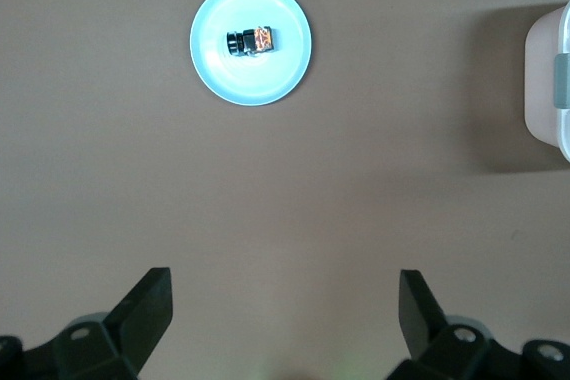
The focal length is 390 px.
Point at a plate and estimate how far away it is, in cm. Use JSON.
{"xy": [261, 79], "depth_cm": 60.8}
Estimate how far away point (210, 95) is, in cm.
61.9
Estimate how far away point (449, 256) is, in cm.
65.1
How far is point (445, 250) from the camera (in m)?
0.649
